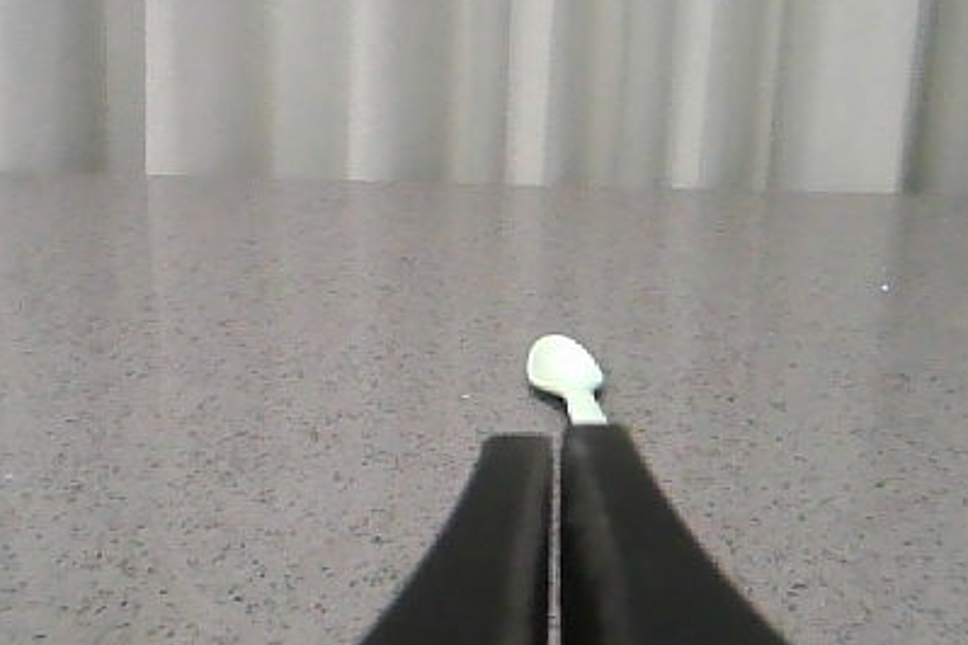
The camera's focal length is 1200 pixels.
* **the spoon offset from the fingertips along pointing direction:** 352 mm.
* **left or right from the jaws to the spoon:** Right.
